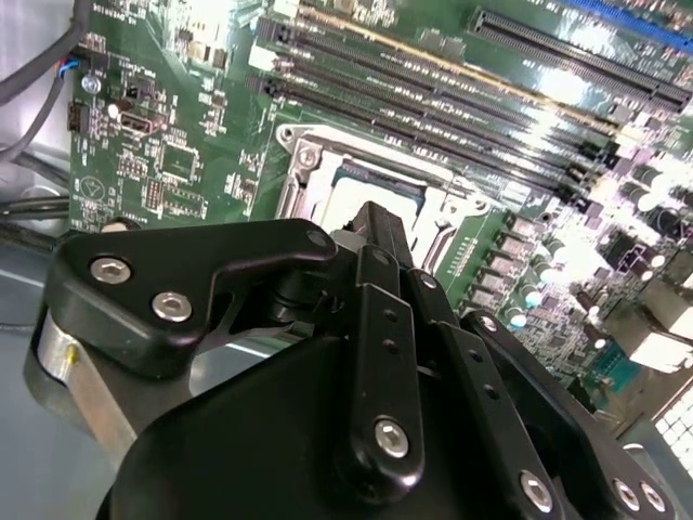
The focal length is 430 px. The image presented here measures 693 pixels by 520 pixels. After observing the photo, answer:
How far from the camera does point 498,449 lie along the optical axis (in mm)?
71

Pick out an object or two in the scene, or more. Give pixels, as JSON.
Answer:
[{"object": "cpu", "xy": [374, 195]}]

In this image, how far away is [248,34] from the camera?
6.87 inches

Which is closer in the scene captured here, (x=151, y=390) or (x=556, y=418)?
(x=151, y=390)

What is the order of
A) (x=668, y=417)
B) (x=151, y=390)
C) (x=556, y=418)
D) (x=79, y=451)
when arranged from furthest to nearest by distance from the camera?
(x=668, y=417) → (x=79, y=451) → (x=556, y=418) → (x=151, y=390)

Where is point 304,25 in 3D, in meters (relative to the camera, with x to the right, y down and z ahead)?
(-0.016, -0.090, 0.166)

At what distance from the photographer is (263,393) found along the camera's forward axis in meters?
0.07

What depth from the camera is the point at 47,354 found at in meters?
0.08

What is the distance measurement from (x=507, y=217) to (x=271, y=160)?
11.4 centimetres

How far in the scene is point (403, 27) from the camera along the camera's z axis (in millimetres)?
169

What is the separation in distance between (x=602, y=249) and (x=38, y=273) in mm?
299

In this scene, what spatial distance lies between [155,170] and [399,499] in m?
0.19

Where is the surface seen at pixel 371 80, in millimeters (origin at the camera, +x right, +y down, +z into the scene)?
(11, -73, 177)

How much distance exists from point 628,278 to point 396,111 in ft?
0.47

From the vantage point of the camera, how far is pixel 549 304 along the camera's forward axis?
223 mm

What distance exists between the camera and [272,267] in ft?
0.33

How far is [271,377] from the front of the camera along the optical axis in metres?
0.07

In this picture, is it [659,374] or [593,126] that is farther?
[659,374]
